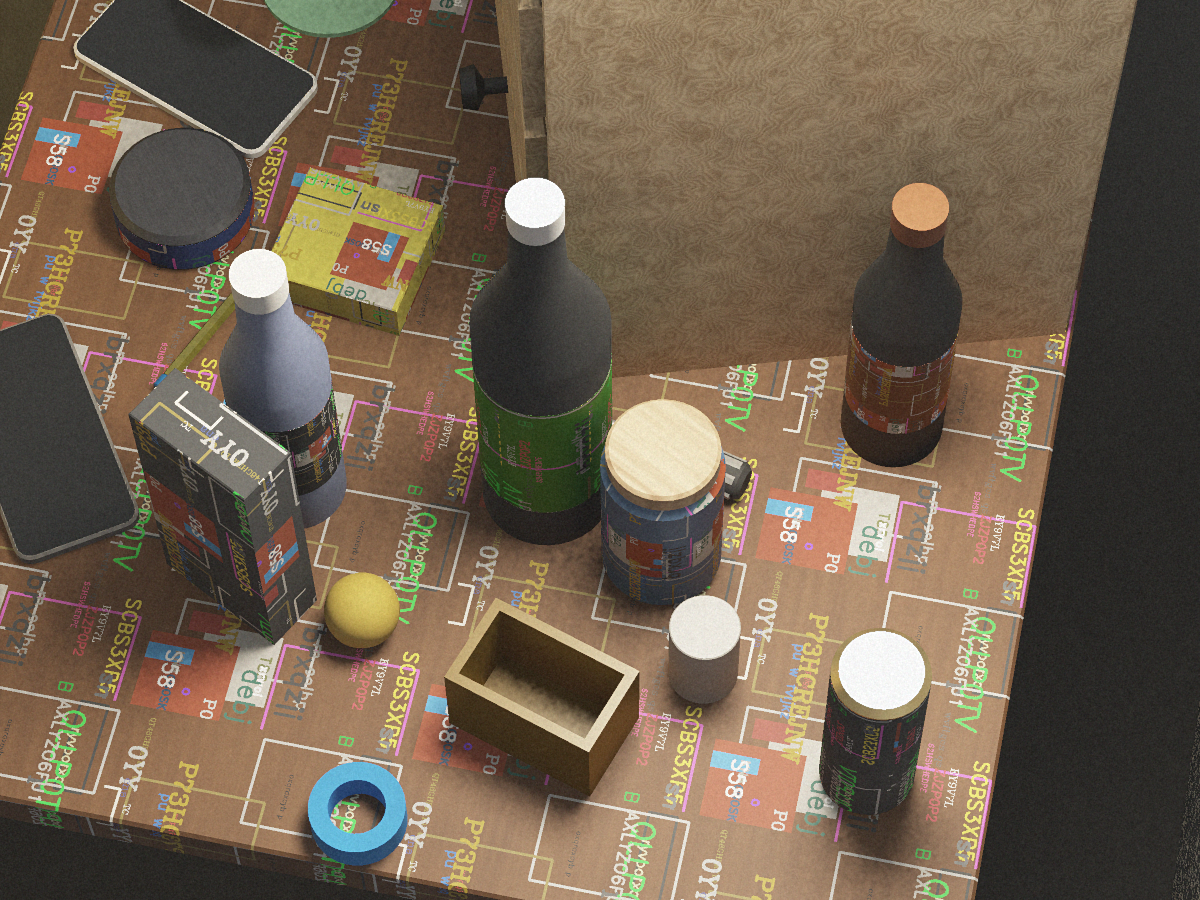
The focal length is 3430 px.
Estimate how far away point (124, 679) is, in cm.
193.6
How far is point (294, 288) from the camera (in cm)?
203.7
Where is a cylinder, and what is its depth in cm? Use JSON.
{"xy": [704, 649], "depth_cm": 187.8}
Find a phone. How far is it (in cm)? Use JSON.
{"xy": [55, 448], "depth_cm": 200.0}
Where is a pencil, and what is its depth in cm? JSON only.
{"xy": [201, 337], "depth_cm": 203.6}
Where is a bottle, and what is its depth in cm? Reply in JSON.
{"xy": [284, 381], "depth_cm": 184.9}
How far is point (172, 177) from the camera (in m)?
2.059
